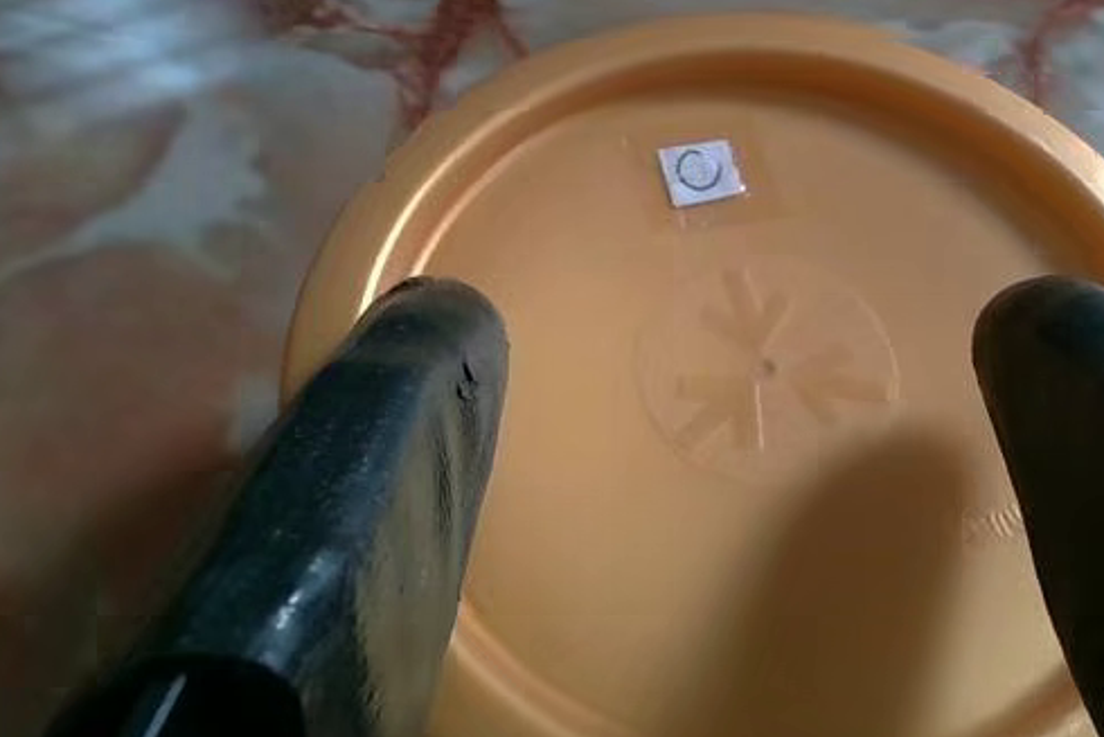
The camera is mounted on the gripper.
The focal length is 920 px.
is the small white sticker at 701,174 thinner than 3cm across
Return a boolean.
True
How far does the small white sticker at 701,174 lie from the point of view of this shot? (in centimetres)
14.2cm
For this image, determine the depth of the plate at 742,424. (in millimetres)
119mm
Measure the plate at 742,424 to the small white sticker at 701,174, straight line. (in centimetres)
4.3cm
